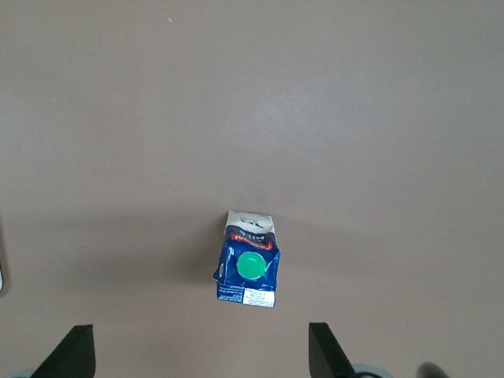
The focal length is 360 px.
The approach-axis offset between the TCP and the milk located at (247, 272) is 26.3 cm.
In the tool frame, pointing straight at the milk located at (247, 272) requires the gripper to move down.
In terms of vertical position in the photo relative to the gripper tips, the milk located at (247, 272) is further up.
